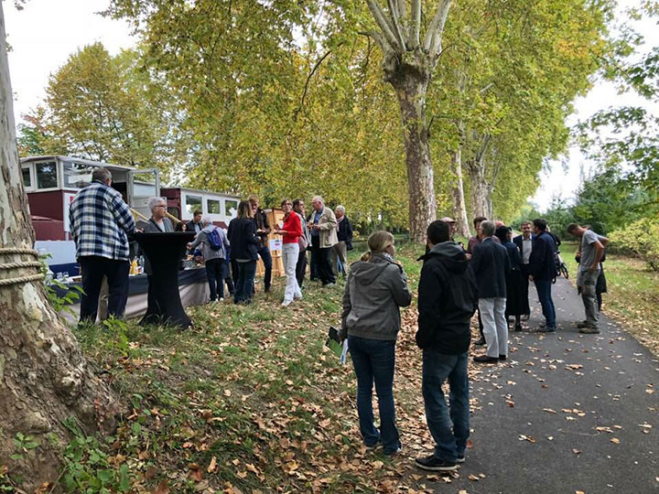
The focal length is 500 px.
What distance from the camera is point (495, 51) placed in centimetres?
1858

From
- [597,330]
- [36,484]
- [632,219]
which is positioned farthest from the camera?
[632,219]

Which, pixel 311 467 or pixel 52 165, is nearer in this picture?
pixel 311 467

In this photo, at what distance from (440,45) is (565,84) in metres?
14.4

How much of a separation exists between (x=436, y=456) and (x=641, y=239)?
19.8m

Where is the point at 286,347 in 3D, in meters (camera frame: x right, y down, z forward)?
(-0.58, 1.36, 6.70)

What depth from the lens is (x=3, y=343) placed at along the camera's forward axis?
3133mm

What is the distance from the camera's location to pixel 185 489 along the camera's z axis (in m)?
3.37

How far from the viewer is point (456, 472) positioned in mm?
4328

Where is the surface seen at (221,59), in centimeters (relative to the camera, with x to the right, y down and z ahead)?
(-261, -451, 1192)

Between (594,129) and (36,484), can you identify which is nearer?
(36,484)

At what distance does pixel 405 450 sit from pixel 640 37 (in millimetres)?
15078

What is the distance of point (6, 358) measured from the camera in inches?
123

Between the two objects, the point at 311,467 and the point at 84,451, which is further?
the point at 311,467

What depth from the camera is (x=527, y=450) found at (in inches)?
186

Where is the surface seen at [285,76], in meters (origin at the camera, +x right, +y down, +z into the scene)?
(-1.11, -4.28, 12.41)

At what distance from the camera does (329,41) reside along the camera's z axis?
10.6 m

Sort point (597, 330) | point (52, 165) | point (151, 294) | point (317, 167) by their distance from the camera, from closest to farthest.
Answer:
1. point (151, 294)
2. point (597, 330)
3. point (52, 165)
4. point (317, 167)

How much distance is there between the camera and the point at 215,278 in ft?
30.9

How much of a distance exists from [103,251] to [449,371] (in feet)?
12.7

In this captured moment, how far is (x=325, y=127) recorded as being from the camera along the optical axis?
2041 centimetres

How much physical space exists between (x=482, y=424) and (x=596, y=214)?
30.4 feet

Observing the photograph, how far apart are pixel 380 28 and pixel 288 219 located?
8.07 m
